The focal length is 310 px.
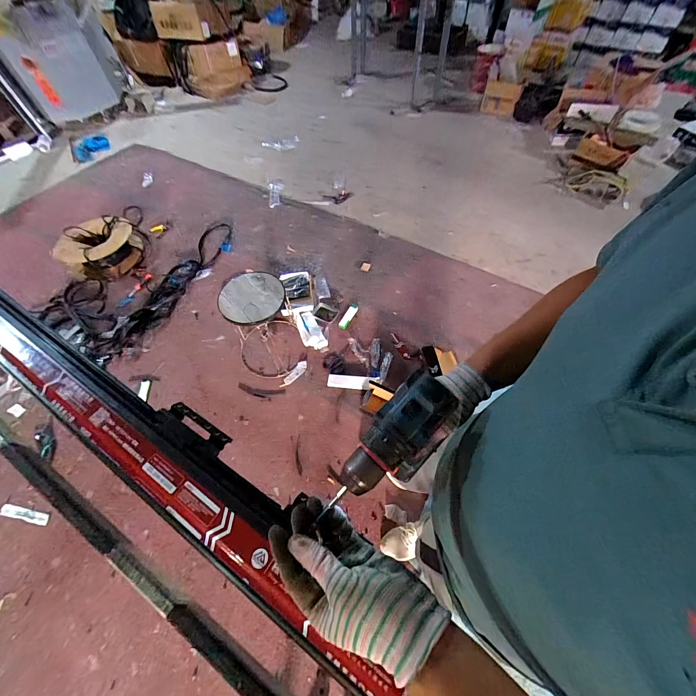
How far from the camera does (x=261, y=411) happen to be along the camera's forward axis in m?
1.586

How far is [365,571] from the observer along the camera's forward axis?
26.7 cm

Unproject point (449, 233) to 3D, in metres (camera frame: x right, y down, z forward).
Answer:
(0.788, -0.893, 2.399)

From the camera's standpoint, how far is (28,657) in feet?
3.647

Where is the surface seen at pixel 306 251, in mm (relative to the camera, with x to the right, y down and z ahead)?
(-315, -731, 2333)

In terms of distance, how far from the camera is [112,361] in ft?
5.891

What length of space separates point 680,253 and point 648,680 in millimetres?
213

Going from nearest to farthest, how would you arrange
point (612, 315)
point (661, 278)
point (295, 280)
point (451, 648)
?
point (661, 278) < point (612, 315) < point (451, 648) < point (295, 280)

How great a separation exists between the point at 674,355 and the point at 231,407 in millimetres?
1676

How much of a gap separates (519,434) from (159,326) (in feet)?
7.092

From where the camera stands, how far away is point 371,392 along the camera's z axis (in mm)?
1542

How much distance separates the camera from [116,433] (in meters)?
0.508

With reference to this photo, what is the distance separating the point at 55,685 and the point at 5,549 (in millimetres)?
580

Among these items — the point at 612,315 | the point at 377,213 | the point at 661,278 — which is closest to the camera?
the point at 661,278

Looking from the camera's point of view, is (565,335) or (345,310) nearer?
(565,335)

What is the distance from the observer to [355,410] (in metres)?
1.586

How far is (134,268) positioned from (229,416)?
1.589 meters

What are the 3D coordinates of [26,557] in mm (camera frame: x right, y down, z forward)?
(-1330, 866, 1277)

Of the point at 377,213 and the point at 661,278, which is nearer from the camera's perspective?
the point at 661,278

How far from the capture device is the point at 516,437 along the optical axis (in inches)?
9.92

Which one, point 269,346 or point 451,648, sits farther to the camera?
point 269,346

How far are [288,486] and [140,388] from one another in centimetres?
97.8

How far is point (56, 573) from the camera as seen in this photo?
121.5 cm
